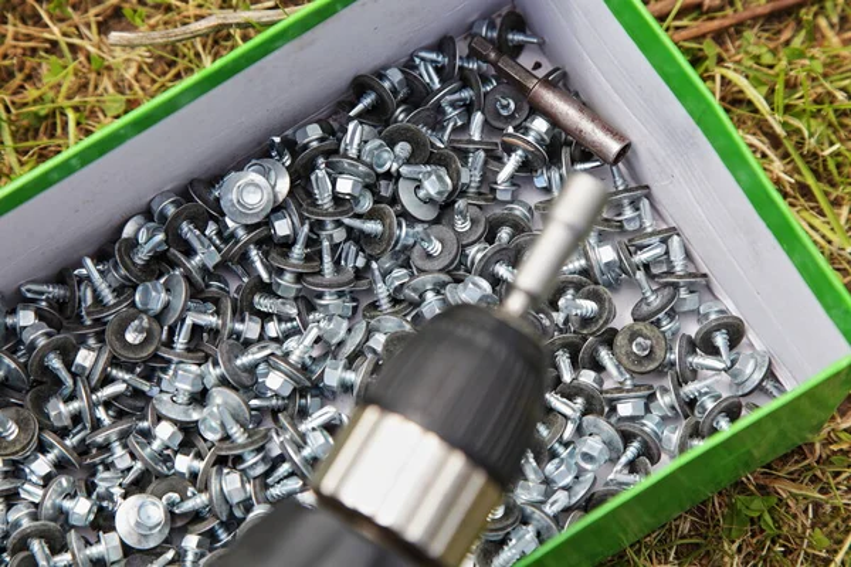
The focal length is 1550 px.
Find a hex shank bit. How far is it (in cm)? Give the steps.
Pixel: (556, 105)
Opposite edges: (470, 40), (624, 155)
Apparent size = sqrt((624 - 470)**2 + (155 - 40)**2) = 192 px
Physical size ~ 6.0 cm
Distance = focal length * physical size / apparent size = 1550 * 6.0 / 192 = 48.4 cm
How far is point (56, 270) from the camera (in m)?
0.483
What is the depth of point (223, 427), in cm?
45.6
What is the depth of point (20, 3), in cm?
55.7
